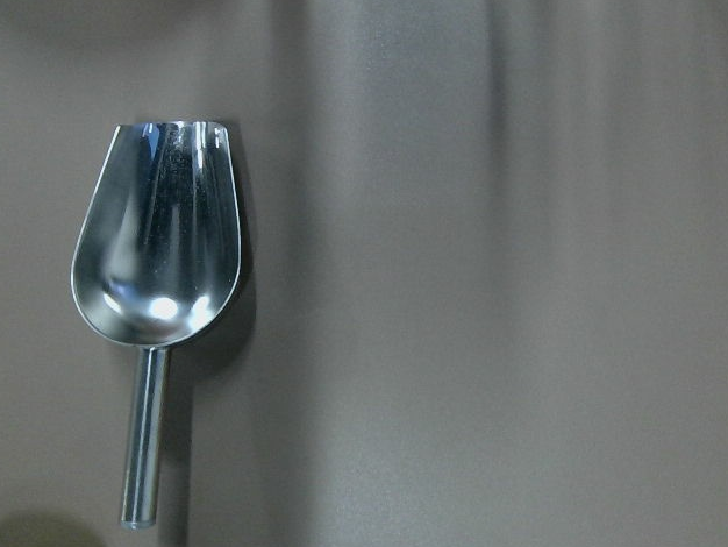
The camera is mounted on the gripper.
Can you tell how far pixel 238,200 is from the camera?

13.7 inches

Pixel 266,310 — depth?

13.5 inches

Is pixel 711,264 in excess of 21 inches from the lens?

No

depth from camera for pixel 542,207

13.3 inches

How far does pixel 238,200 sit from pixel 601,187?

9.1 inches

